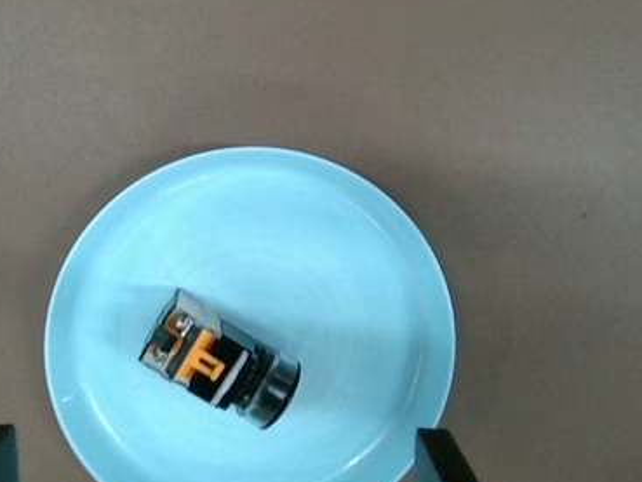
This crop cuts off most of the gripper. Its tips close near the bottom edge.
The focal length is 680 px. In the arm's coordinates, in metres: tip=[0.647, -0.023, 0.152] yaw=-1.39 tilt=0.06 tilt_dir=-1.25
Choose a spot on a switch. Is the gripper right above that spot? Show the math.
Switch: at (218, 361)
Where the gripper would land: (217, 331)
Offset right in the picture: about 0.001 m
Offset up in the picture: about -0.012 m
Picture right, in the arm's axes = (cos(yaw), sin(yaw)) = (cos(-1.39), sin(-1.39)) = (0.180, -0.984)
Picture up, in the arm's axes = (-sin(yaw), cos(yaw)) = (0.984, 0.180)
Move = offset right * picture right + offset up * picture up = 0.001 * (0.180, -0.984) + (-0.012) * (0.984, 0.180) = (-0.012, -0.003) m
New position = tip + move = (0.647, -0.023) + (-0.012, -0.003) = (0.635, -0.026) m
Length of the move = sqrt((-0.012)^2 + (-0.003)^2) = 0.012 m
Lined up (within 0.02 m)? 0.012 < 0.02, so yes
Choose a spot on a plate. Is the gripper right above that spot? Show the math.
Plate: at (305, 237)
Where the gripper would land: (217, 331)
Offset right in the picture: about 0.041 m
Offset up in the picture: about 0.036 m
Picture right, in the arm's axes = (cos(yaw), sin(yaw)) = (cos(-1.39), sin(-1.39)) = (0.180, -0.984)
Picture up, in the arm's axes = (-sin(yaw), cos(yaw)) = (0.984, 0.180)
Move = offset right * picture right + offset up * picture up = 0.041 * (0.180, -0.984) + 0.036 * (0.984, 0.180) = (0.043, -0.034) m
New position = tip + move = (0.647, -0.023) + (0.043, -0.034) = (0.690, -0.057) m
Length of the move = sqrt(0.043^2 + (-0.034)^2) = 0.055 m
Lined up (within 0.02 m)? 0.055 >= 0.02, so no
